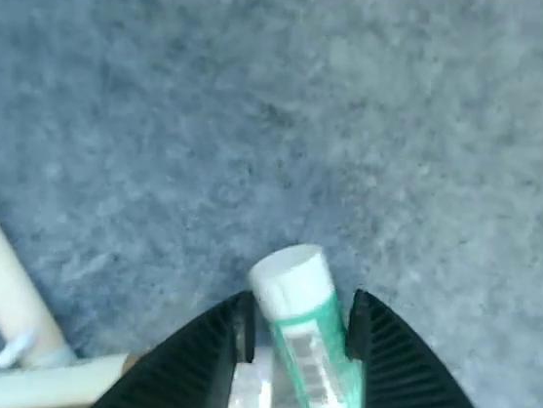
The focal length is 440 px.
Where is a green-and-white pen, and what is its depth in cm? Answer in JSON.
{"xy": [299, 321], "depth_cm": 10.9}
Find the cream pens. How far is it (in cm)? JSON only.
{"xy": [2, 271], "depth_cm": 11.6}
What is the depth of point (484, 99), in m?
0.119
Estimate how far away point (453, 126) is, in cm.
12.0
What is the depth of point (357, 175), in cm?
12.2
